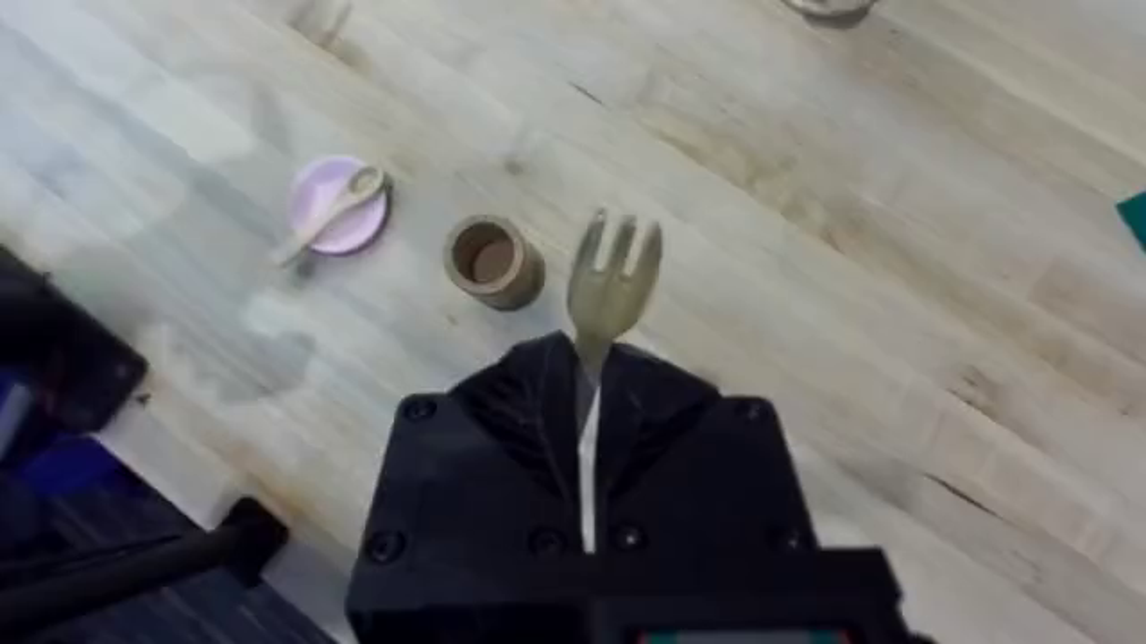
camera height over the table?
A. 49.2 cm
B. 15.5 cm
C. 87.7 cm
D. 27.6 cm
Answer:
A
